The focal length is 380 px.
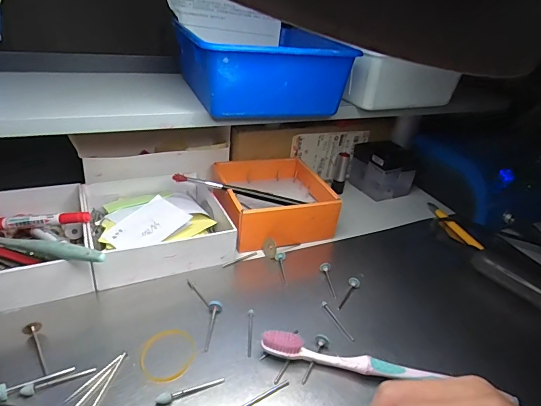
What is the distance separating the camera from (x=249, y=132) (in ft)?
1.551

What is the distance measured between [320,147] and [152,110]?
25.6 cm

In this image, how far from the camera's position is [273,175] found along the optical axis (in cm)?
50.3

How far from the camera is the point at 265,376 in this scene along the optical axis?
277 millimetres

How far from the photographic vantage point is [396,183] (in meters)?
0.539

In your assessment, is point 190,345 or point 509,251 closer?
point 190,345

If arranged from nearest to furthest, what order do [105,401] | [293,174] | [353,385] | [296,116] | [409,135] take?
[105,401] < [353,385] < [296,116] < [293,174] < [409,135]

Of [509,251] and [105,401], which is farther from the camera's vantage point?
[509,251]

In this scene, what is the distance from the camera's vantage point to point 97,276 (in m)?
0.328

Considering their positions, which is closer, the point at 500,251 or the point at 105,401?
the point at 105,401

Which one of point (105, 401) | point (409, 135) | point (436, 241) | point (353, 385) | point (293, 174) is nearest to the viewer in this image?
point (105, 401)

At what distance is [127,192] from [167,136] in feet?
0.380

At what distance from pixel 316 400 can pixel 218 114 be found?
24.7cm

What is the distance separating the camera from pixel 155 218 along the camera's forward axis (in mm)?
385

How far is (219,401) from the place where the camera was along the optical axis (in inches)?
10.13

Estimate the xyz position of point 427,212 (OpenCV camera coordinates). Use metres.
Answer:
(0.217, 0.013, 0.525)

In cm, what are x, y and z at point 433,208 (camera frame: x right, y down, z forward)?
(22.7, 0.8, 52.6)

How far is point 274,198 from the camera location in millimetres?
426

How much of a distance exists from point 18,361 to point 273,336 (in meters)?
0.184

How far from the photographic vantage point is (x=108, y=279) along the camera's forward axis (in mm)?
332

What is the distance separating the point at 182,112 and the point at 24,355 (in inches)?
9.15

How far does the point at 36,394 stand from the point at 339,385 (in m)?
0.206

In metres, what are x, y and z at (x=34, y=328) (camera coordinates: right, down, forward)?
(-0.177, 0.094, 0.285)
